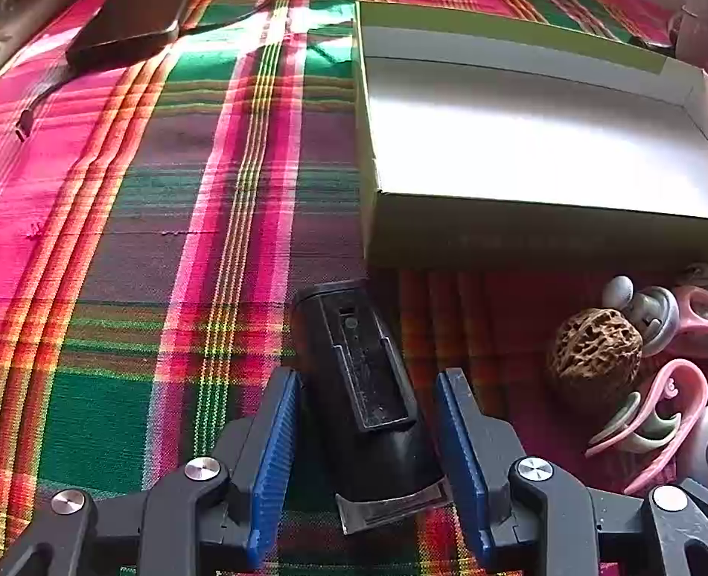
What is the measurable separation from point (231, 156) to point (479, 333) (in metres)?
0.12

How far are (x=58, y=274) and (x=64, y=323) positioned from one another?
2.2 cm

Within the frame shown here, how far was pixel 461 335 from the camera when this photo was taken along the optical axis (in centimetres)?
14.3

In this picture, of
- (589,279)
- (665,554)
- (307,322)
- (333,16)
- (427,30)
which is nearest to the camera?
(665,554)

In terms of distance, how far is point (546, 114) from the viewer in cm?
21.5

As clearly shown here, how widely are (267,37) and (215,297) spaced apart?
0.603ft

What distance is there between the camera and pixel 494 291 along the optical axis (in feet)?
0.50

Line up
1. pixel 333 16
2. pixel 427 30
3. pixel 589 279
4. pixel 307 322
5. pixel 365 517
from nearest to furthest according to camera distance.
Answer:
pixel 365 517 → pixel 307 322 → pixel 589 279 → pixel 427 30 → pixel 333 16

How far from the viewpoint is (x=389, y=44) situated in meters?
0.22

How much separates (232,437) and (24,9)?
483 mm

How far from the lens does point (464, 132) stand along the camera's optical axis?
199 mm

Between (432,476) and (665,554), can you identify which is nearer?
(665,554)

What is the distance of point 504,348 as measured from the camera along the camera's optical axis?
0.14m

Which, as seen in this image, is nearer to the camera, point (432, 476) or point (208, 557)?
point (208, 557)

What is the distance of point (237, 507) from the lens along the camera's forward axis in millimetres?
74

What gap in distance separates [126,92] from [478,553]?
24.9 centimetres

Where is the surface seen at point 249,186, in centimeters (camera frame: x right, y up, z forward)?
(-4.1, 3.9, 17.3)

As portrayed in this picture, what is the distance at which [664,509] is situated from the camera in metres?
0.06

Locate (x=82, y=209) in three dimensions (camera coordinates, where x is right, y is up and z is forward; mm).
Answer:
(-112, 31, 163)

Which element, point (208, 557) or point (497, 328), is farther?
point (497, 328)

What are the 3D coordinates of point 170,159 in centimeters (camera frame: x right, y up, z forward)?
(-8.0, 5.5, 18.2)

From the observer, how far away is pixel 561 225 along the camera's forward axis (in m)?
0.14

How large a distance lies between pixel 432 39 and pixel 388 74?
0.109 feet
